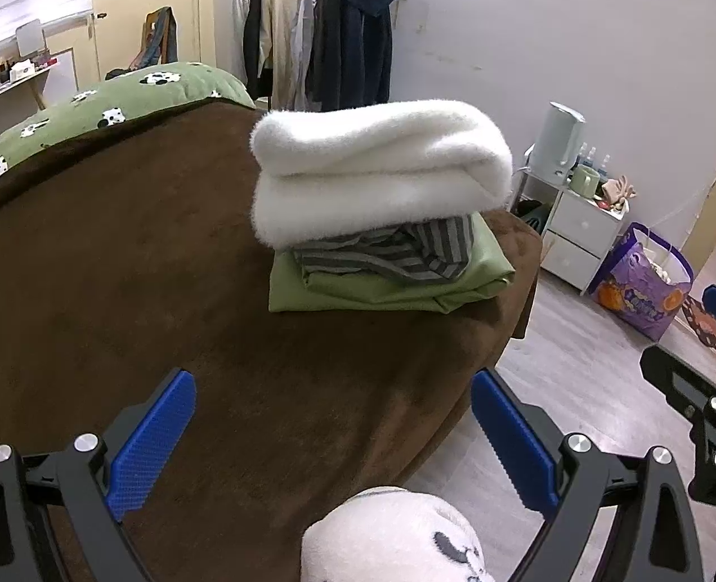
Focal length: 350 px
striped garment position in the image:
(400, 251)
